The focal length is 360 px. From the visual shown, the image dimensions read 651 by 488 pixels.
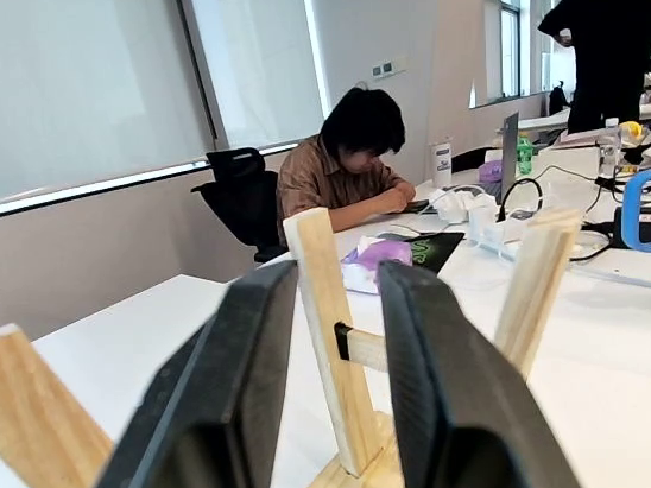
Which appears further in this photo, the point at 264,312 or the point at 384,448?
the point at 384,448

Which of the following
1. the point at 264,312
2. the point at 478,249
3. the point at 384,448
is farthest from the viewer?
the point at 478,249

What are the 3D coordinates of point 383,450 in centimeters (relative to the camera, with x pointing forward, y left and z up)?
(28.3, -4.6, -16.6)

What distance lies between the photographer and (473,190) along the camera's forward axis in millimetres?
871

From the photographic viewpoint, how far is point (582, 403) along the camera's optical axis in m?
0.302

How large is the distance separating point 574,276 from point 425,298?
52.3cm

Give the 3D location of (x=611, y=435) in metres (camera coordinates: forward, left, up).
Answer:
(0.270, -0.220, -0.148)

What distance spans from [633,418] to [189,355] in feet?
1.197

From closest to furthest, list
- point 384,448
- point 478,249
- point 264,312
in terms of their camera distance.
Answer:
point 264,312 → point 384,448 → point 478,249

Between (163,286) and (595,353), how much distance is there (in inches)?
29.67

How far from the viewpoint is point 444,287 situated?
0.241 ft

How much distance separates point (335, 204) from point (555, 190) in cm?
54.8

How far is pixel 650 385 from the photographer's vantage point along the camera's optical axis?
30.2 cm

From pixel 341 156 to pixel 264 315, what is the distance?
983 mm

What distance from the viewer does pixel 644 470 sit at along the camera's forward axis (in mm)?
240

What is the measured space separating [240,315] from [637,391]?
1.257 feet

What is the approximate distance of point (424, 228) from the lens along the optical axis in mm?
795

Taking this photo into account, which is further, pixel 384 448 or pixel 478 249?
pixel 478 249

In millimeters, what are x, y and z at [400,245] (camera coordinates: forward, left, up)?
(646, -135, -2)

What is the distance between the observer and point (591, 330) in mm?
382

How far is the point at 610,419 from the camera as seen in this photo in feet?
0.927

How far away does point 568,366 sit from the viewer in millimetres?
343
